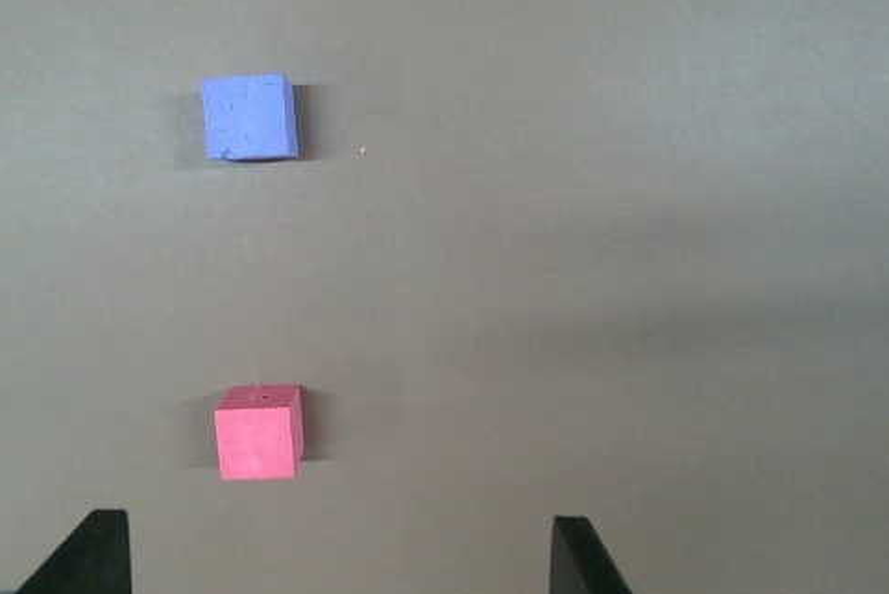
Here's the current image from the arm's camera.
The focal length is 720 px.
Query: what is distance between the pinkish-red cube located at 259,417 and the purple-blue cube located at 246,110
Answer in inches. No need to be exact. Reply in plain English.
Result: The vector from the pinkish-red cube located at 259,417 to the purple-blue cube located at 246,110 has a length of 9 inches.
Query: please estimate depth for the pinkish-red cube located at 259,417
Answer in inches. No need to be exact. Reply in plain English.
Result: The distance from the camera to the pinkish-red cube located at 259,417 is 22 inches.
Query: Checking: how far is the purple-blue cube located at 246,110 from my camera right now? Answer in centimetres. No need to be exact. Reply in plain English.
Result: The purple-blue cube located at 246,110 appears at a camera distance of 53 centimetres.
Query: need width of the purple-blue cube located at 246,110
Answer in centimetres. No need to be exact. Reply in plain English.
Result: The physical width of the purple-blue cube located at 246,110 comes out to 7 centimetres.
